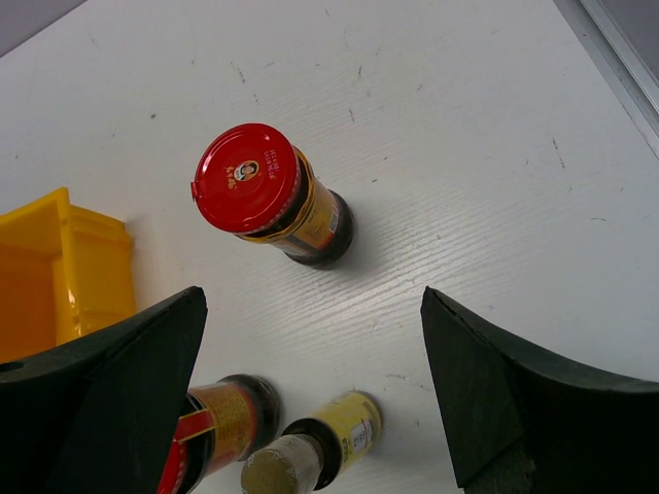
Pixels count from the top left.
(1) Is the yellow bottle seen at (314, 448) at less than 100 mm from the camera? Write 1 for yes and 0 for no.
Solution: 0
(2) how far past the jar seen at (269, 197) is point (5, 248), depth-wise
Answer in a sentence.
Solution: From the camera, point (5, 248) is more distant than the jar seen at (269, 197) by 176 mm.
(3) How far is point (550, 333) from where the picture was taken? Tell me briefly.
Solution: Point (550, 333) has a depth from the camera of 283 mm.
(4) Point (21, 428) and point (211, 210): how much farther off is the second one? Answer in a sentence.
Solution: In this image, point (211, 210) is behind point (21, 428) by roughly 168 mm.
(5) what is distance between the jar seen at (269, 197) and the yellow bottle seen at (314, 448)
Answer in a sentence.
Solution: In the real scene, the jar seen at (269, 197) and the yellow bottle seen at (314, 448) are separated by 132 mm, point to point.
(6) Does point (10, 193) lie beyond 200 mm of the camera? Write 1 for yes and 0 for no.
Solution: 1
